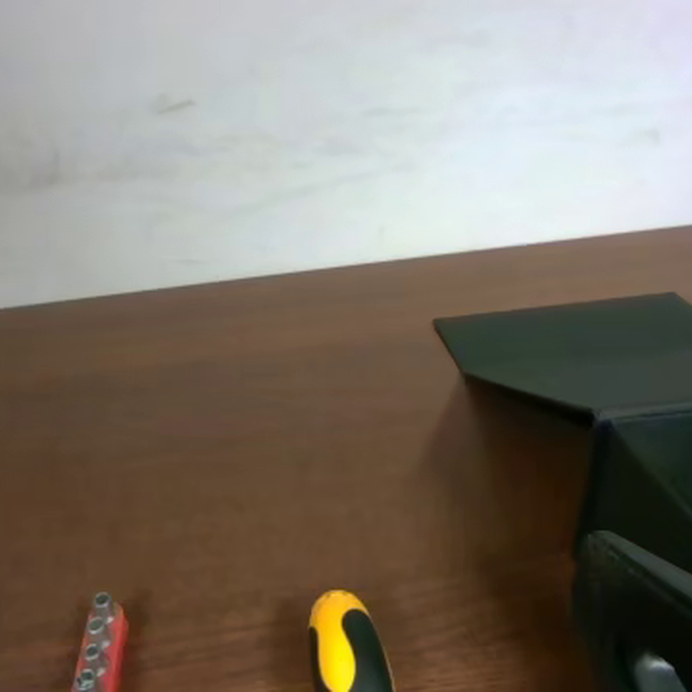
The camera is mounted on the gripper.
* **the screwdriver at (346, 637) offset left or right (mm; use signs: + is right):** +25
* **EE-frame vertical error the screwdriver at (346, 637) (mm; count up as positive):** -135
